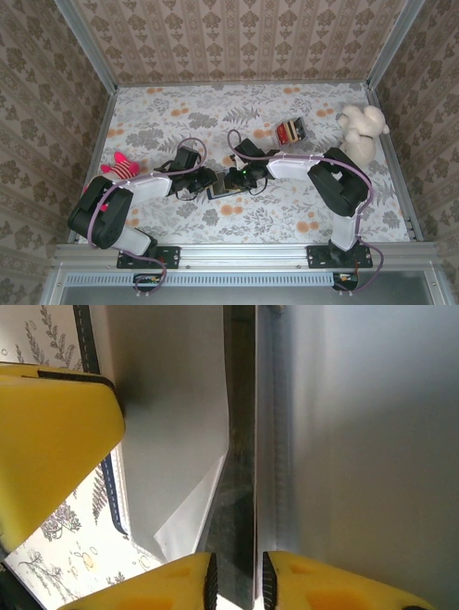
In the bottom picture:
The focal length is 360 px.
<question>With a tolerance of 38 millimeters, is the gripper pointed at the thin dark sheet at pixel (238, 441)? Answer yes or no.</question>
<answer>Yes.</answer>
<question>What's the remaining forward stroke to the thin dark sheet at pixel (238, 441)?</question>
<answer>Along the tool axis, the thin dark sheet at pixel (238, 441) sits beyond the tool tip by 1.9 centimeters.</answer>
